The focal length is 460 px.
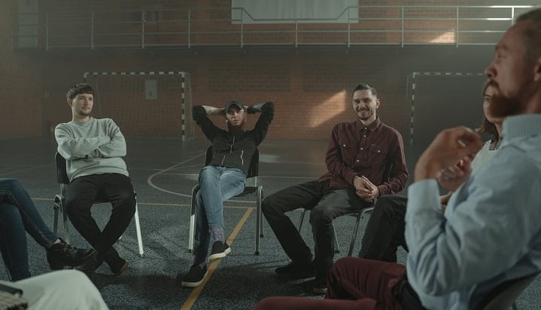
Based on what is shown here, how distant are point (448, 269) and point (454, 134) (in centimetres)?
29

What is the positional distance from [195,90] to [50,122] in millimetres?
5307

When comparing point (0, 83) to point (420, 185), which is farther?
point (0, 83)

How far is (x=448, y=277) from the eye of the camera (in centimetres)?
94

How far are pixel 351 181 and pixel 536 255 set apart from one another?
2091 mm

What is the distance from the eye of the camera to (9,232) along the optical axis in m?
2.52

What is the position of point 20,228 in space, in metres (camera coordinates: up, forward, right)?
(-0.41, 2.58, -1.40)

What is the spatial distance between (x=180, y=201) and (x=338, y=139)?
2734 mm

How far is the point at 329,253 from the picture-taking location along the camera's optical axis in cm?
279

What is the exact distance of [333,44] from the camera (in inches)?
504

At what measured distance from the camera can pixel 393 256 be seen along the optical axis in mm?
2309

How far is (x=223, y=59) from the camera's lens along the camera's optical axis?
14664 mm

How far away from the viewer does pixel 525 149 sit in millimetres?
956

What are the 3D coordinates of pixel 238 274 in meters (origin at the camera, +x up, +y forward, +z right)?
(-0.79, 3.07, -0.22)

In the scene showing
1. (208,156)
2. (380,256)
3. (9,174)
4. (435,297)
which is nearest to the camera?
(435,297)

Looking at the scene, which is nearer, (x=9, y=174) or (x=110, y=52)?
(x=9, y=174)

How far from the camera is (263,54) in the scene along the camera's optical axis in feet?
47.3

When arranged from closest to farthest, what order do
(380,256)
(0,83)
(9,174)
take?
(380,256) → (9,174) → (0,83)

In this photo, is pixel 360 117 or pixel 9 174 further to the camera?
pixel 9 174

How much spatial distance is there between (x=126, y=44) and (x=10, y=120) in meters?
4.22

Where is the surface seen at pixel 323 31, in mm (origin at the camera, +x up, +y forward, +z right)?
(3618, 13461, 1544)

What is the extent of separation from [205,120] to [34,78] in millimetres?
13369

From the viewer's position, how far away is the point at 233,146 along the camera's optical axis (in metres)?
3.92
